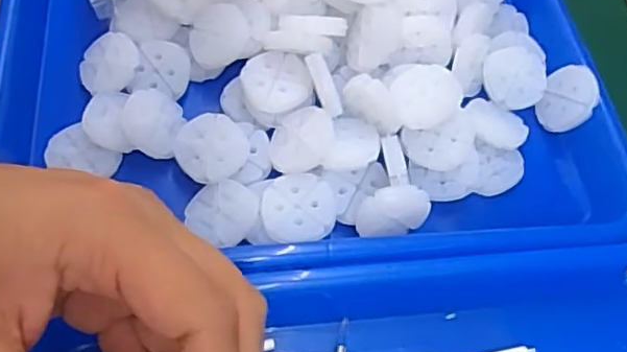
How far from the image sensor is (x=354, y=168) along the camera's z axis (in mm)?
318

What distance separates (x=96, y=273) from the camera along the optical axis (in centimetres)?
18.1

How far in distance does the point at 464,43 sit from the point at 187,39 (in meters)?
0.157

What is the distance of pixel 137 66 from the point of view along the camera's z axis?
0.341 meters

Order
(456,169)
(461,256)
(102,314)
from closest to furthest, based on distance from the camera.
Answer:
(102,314) → (461,256) → (456,169)

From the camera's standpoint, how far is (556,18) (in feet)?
1.357

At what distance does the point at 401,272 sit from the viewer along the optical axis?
28.8 centimetres

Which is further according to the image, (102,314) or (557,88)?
(557,88)

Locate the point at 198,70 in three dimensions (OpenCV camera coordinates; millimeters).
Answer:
(-65, -60, 352)

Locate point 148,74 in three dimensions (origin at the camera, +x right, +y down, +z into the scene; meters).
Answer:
(-0.091, -0.056, 0.342)

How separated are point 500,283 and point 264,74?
0.520 feet

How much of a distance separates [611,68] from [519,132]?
7.43 inches

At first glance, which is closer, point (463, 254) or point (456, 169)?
point (463, 254)

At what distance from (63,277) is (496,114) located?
0.837 ft

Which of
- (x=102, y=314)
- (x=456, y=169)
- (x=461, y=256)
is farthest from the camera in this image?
(x=456, y=169)

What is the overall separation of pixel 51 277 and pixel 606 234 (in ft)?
0.833

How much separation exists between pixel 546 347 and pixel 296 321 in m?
0.119

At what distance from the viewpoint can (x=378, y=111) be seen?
12.69 inches

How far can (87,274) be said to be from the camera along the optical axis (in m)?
0.181

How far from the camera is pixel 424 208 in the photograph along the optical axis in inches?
12.13

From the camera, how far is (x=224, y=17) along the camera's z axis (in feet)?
1.150

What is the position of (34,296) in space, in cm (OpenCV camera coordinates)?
(-8.3, 3.6, 18.4)

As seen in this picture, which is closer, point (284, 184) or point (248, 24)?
point (284, 184)
